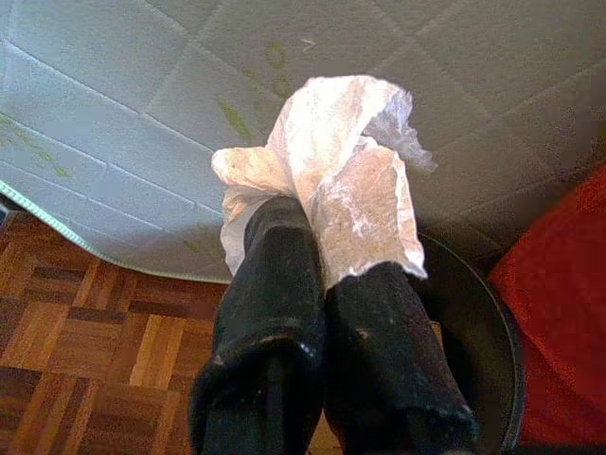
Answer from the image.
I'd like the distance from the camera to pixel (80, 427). ~657 mm.
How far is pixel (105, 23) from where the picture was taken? ~273 mm.
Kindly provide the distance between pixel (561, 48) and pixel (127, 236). ~596 mm.
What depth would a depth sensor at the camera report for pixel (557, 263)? ~299 mm.
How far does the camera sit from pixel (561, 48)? ~249 mm.
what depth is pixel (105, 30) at ~278 mm.
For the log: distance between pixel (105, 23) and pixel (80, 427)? ~674 mm.
